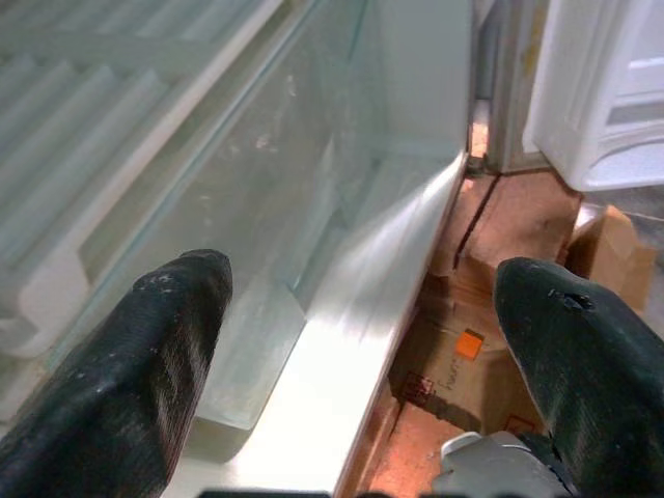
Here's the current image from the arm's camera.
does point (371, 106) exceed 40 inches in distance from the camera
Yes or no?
No
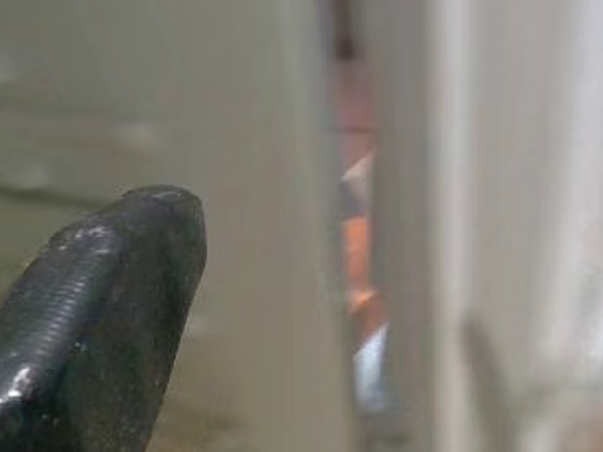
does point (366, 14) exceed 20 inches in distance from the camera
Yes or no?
No
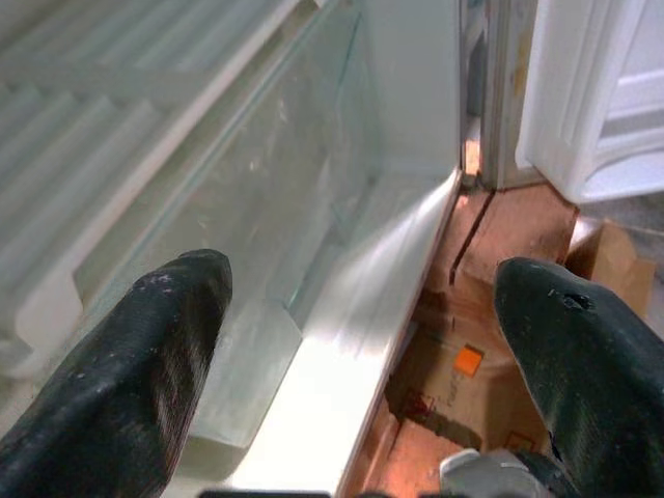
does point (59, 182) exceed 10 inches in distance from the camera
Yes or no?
No
